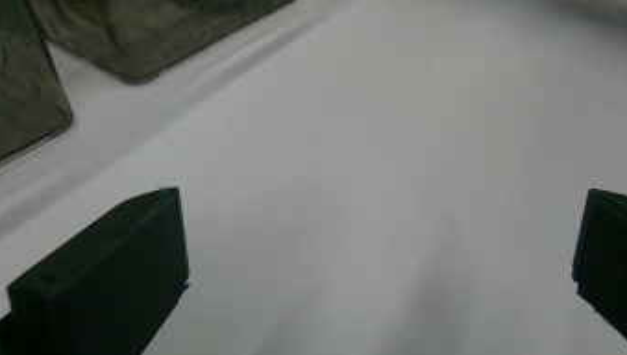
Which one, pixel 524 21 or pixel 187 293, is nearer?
pixel 187 293

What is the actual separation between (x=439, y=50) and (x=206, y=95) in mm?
157

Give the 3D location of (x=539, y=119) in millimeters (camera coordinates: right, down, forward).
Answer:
(133, -34, 226)

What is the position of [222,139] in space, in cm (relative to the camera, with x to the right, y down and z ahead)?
(-4.2, -1.8, 19.0)

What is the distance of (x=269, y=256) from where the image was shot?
0.150 m

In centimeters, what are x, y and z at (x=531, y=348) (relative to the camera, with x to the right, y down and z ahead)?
(7.6, 6.0, 13.4)

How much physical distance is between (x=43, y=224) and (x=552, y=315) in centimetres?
19.0

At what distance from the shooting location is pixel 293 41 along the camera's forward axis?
0.835 ft

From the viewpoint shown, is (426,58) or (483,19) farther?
(483,19)

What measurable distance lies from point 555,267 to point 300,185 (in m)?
0.112

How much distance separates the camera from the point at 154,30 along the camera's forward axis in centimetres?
20.1

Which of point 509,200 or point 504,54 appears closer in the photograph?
point 509,200

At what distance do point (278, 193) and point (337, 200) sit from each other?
25mm

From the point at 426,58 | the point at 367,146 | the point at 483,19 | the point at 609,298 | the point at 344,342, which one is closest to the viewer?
the point at 609,298

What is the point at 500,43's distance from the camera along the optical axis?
0.933ft

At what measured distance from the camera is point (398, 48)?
0.863 feet

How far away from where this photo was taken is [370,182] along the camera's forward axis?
0.180 meters

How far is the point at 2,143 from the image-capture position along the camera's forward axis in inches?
6.51

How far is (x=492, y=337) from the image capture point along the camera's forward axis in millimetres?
136

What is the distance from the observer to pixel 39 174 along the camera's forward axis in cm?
16.7

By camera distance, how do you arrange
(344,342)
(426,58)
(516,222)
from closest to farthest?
(344,342) → (516,222) → (426,58)

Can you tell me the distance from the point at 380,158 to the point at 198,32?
124 mm

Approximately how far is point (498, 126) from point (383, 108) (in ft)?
0.215
